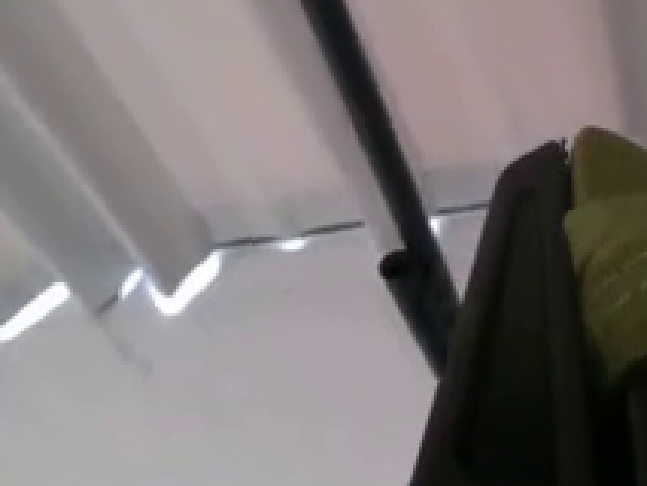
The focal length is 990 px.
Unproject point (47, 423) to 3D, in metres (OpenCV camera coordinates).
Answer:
(-0.420, 0.282, 1.647)

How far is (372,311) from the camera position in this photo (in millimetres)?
1540

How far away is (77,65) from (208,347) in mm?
478

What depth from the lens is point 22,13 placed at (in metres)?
1.38

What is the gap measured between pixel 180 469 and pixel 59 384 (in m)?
0.30

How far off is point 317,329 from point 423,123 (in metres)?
0.36

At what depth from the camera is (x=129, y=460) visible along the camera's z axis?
1549mm

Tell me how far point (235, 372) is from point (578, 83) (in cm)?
68.5

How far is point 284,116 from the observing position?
4.919ft

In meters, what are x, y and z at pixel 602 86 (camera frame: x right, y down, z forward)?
(0.395, -0.220, 1.334)

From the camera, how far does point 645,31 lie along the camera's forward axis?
126.7 cm

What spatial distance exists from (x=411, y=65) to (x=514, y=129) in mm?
196

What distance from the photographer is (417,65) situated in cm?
140.9

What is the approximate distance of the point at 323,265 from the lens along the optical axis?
5.363 ft

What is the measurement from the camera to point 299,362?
1.54 meters

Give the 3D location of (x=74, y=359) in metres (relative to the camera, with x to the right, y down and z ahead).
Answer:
(-0.393, 0.190, 1.704)

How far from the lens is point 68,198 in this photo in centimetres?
162.3
